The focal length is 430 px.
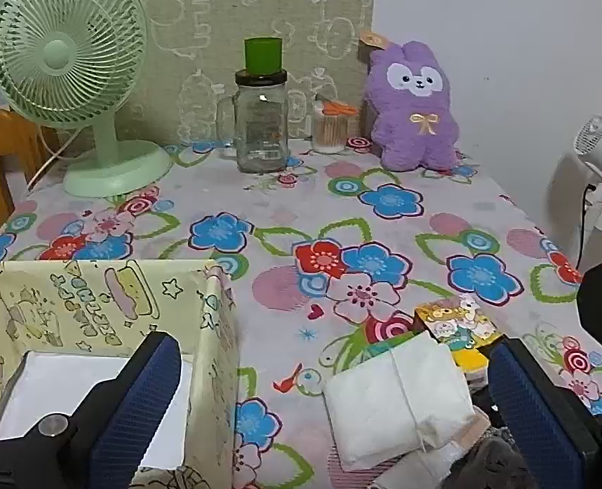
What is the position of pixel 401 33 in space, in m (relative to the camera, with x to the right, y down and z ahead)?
(0.165, -0.353, 0.648)

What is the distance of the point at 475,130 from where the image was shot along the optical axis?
76.0 cm

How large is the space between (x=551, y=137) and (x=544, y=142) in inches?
0.78

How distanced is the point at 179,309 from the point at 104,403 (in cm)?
21.1

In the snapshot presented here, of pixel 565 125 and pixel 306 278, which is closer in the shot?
pixel 306 278

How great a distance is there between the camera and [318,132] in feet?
2.17

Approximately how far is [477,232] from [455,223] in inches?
1.17

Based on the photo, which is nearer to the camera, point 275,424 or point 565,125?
point 275,424

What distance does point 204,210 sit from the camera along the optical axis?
20.57 inches

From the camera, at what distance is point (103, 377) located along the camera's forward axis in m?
0.30

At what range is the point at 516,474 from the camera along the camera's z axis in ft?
0.64

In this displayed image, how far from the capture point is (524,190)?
847 mm

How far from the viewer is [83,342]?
30.0 cm

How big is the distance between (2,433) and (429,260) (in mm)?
426

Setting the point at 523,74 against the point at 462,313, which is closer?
the point at 462,313

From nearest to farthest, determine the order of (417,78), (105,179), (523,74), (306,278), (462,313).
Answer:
(462,313)
(306,278)
(105,179)
(417,78)
(523,74)

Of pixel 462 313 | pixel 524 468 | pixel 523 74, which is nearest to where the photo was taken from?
pixel 524 468

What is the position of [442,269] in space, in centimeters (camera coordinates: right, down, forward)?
(14.4, 2.6, 42.5)

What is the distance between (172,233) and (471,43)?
0.59m

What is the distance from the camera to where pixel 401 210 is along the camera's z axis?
1.713 ft

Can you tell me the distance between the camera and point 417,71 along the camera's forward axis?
0.61 m

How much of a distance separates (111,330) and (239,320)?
0.11 metres

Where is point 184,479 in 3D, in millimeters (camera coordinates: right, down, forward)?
(-49, 96, 153)
